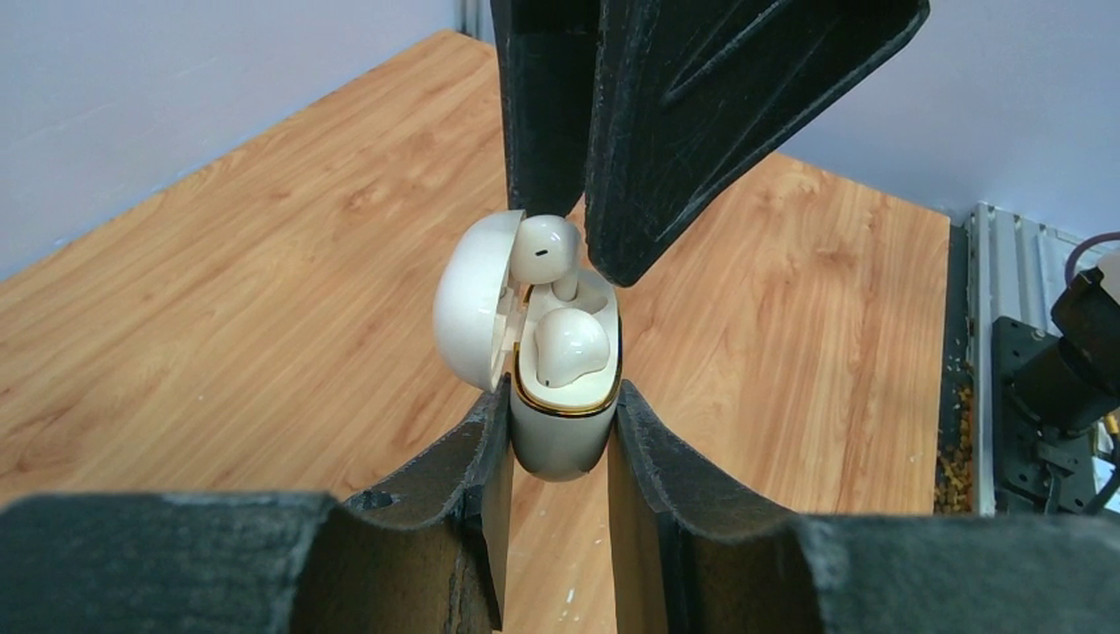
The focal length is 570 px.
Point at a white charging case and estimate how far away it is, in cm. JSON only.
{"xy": [488, 313], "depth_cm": 10.2}
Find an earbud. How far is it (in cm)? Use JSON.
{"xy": [573, 344], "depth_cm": 11.0}
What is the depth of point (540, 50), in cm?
13.4
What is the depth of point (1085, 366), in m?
0.43
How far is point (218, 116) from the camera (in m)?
0.55
